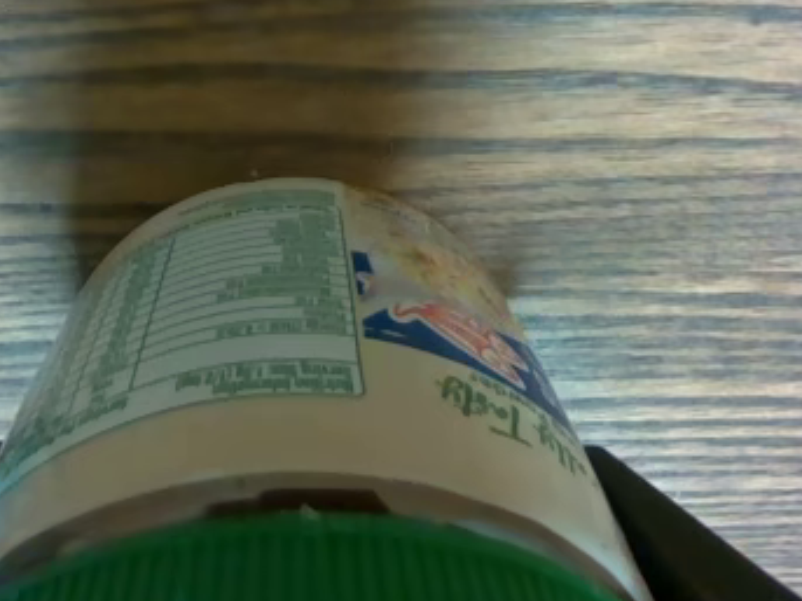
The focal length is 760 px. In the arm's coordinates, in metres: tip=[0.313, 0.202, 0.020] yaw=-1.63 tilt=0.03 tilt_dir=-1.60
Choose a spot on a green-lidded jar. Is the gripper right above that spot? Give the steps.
Green-lidded jar: at (251, 351)
Where the gripper would land: (305, 357)
Offset right in the picture ≈ -0.006 m
Offset up in the picture ≈ 0.028 m
Picture right, in the arm's axes = (cos(yaw), sin(yaw)) = (cos(-1.63), sin(-1.63)) = (-0.059, -0.998)
Picture up, in the arm's axes = (-sin(yaw), cos(yaw)) = (0.998, -0.059)
Move = offset right × picture right + offset up × picture up = -0.006 × (-0.059, -0.998) + 0.028 × (0.998, -0.059) = (0.028, 0.004) m
New position = tip + move = (0.313, 0.202) + (0.028, 0.004) = (0.341, 0.206) m
Distance to move = √(0.028² + 0.004²) = 0.028 m
Lined up (within 0.02 m)? 0.028 ≥ 0.02, so no
